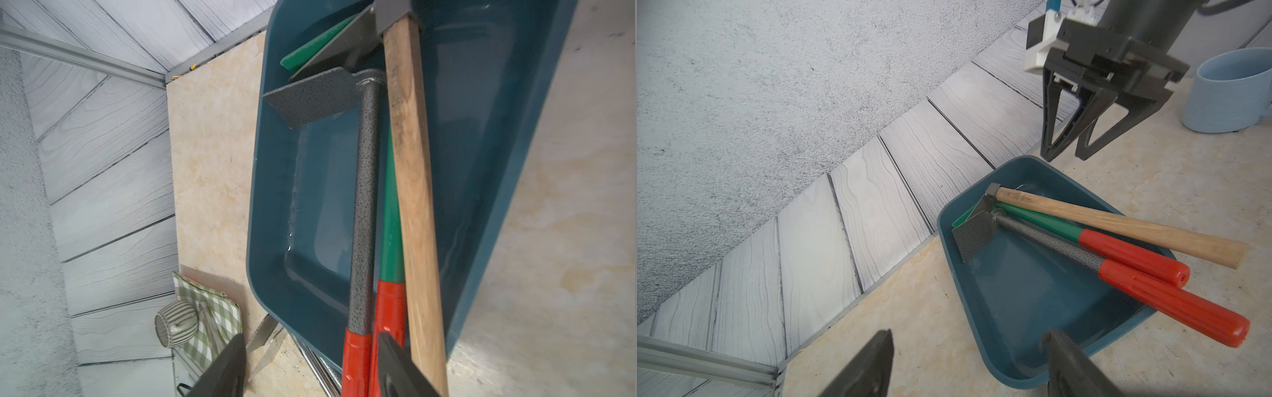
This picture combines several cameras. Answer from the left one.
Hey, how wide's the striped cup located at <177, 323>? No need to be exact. Roughly 11 cm
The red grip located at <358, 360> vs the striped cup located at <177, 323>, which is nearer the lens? The red grip
